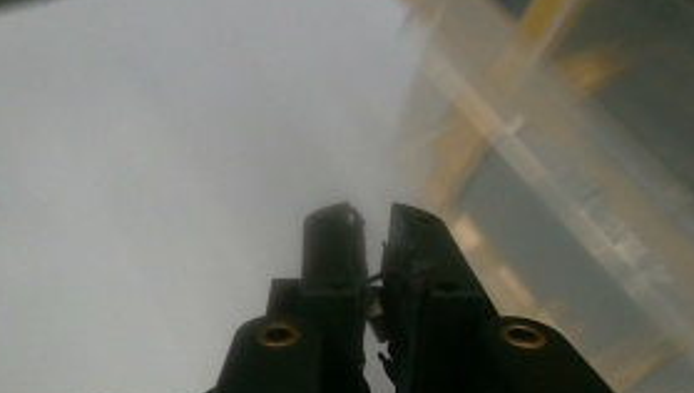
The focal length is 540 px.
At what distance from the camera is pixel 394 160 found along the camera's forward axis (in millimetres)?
370

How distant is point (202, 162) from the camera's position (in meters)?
0.346

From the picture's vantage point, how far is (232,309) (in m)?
0.295

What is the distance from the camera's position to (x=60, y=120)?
347 millimetres

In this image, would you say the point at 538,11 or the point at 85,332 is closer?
the point at 538,11

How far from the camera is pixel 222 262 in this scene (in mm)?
310

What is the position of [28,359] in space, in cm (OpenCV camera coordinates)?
(-16.4, 8.4, 26.3)

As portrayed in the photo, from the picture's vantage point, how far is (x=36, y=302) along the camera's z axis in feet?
0.919

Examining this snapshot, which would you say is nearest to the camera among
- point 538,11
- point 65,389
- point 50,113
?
point 538,11

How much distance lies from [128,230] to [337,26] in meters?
0.230

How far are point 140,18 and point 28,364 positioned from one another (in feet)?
0.868

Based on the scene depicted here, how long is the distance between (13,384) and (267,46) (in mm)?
280

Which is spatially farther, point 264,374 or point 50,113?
point 50,113

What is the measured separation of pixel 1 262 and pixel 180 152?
0.400 feet

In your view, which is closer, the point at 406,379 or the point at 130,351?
the point at 406,379

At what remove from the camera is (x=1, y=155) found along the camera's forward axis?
32.6cm

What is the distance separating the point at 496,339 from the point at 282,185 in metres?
0.281

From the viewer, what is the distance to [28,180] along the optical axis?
0.320 m

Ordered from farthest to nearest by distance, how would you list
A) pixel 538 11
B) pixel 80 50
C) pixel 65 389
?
pixel 80 50
pixel 65 389
pixel 538 11

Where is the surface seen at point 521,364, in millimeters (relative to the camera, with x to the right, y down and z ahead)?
(22, 21, 67)

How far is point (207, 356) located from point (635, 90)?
228 millimetres

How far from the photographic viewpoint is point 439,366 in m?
0.080

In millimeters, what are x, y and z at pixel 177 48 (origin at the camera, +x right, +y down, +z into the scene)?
(-125, -109, 397)
